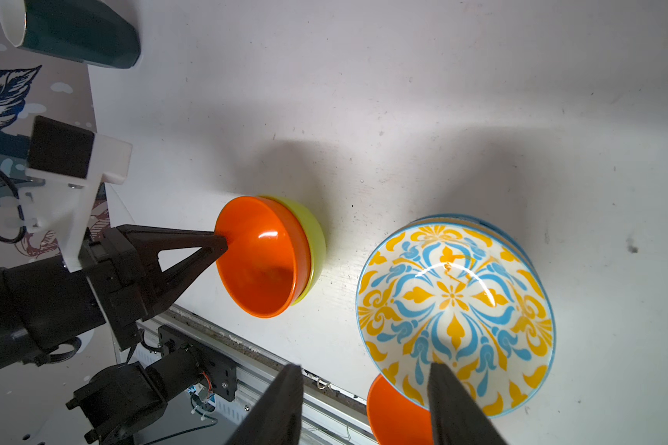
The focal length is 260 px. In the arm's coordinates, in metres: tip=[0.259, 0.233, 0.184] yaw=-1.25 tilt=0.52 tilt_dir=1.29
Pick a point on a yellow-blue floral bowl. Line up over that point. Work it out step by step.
Yellow-blue floral bowl: pixel (454, 305)
Where the gripper would land: (433, 271)
Offset right in the picture ≈ 0.018 m
Offset up in the picture ≈ -0.023 m
Picture right, in the arm's axes = (cos(yaw), sin(yaw)) = (cos(-1.25), sin(-1.25)) = (0.315, -0.949)
Picture up, in the arm's axes = (-sin(yaw), cos(yaw)) = (0.949, 0.315)
Move = offset right × picture right + offset up × picture up = 0.018 × (0.315, -0.949) + (-0.023) × (0.949, 0.315) = (-0.016, -0.024) m
Goal = tip + move = (0.259, 0.233) + (-0.016, -0.024) = (0.243, 0.209) m
Length of the move = √((-0.016)² + (-0.024)²) = 0.029 m
Lined up already (within 0.02 m)? 0.029 ≥ 0.02, so no
